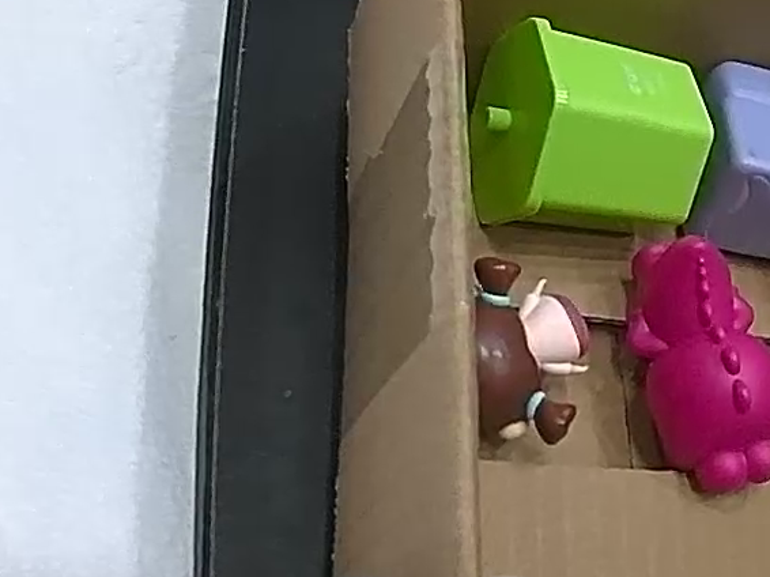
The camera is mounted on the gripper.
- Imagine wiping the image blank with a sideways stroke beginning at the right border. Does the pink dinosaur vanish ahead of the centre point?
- yes
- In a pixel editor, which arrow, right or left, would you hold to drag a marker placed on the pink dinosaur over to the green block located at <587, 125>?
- left
